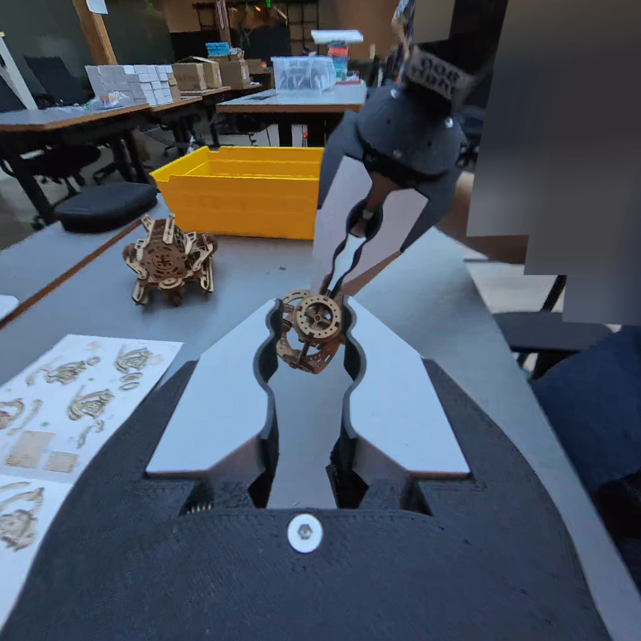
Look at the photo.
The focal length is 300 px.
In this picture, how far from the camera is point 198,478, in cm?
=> About 6.2 cm
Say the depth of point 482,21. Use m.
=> About 0.136 m
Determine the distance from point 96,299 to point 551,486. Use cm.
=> About 51.5 cm
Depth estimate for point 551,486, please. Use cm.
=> About 21.3 cm
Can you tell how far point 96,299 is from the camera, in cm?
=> About 38.7 cm
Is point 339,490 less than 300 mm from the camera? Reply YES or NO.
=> YES
